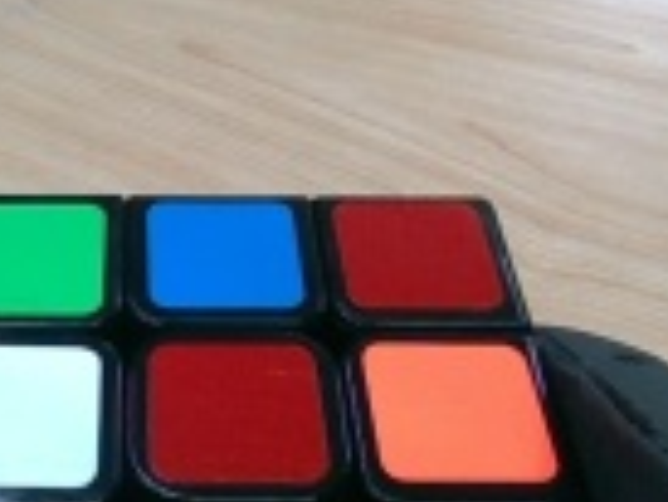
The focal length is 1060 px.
Operator: Depth reading at the surface at (621,309)?
a. 0.582 m b. 1.227 m c. 0.276 m
Robot: c. 0.276 m
Operator: Depth reading at the surface at (602,226)?
a. 0.161 m b. 0.299 m
Robot: b. 0.299 m
Operator: Depth reading at the surface at (280,465)?
a. 0.084 m b. 0.060 m c. 0.042 m d. 0.119 m
Robot: a. 0.084 m
Operator: Depth reading at the surface at (353,328)?
a. 0.095 m b. 0.267 m c. 0.159 m d. 0.057 m
Robot: a. 0.095 m
Operator: Depth reading at the surface at (114,241)?
a. 0.200 m b. 0.848 m c. 0.412 m d. 0.097 m
Robot: d. 0.097 m
Operator: Depth reading at the surface at (611,114)?
a. 0.100 m b. 0.336 m c. 0.183 m
Robot: b. 0.336 m
Operator: What's the camera's distance to the surface at (548,382)?
a. 0.140 m b. 0.094 m
Robot: b. 0.094 m
